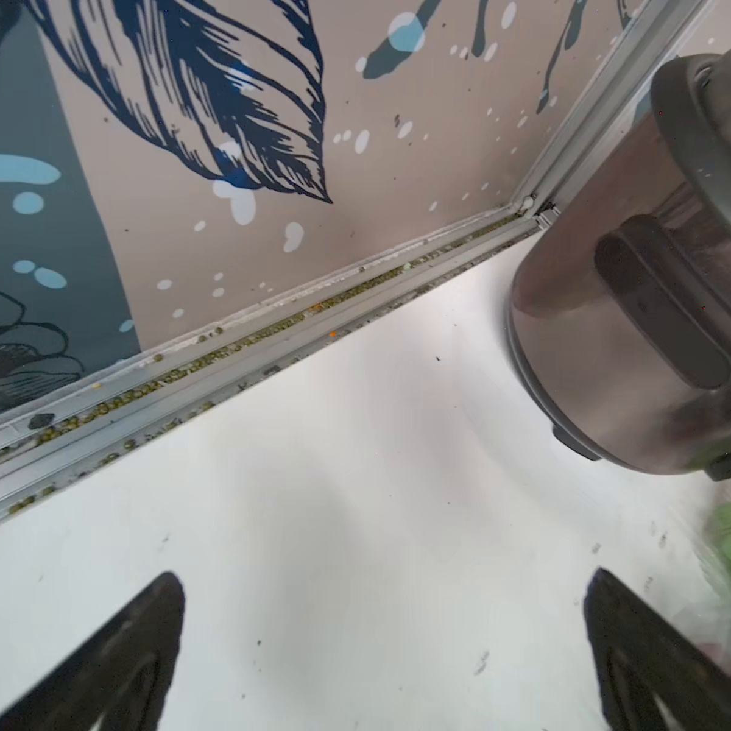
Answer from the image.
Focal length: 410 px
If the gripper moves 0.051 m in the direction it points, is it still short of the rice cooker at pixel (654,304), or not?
Yes.
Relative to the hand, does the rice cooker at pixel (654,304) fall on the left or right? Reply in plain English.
Measured against the claw, the rice cooker at pixel (654,304) lies right.
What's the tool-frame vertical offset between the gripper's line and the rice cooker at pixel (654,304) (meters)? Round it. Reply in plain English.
Seen from the wrist camera, the rice cooker at pixel (654,304) sits off the gripper axis vertically, at 0.03 m up.
